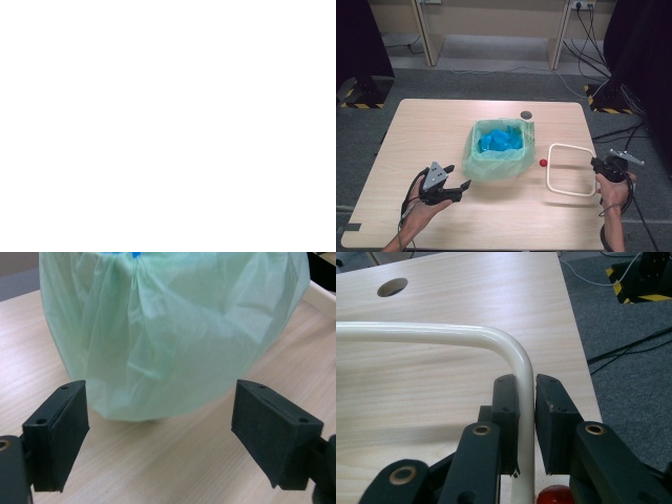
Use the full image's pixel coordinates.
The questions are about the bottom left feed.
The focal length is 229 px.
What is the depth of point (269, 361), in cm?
28.1
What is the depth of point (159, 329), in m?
0.105
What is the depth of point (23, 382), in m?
0.264
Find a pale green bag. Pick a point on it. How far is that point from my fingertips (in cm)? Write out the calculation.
Where the fingertips would meet: pixel (162, 393), depth ≈ 11.4 cm
Pale green bag: pixel (167, 331), depth ≈ 10.5 cm
Forward = object depth − fingertip depth = 10.5 − 11.4 = -0.9 cm
Right of the fingertips ≈ 0.2 cm
Down from the fingertips ≈ -2.9 cm
Straight-line distance = √(forward² + right² + down²) = √((-0.9)² + 0.2² + (-2.9)²) = 3.0 cm
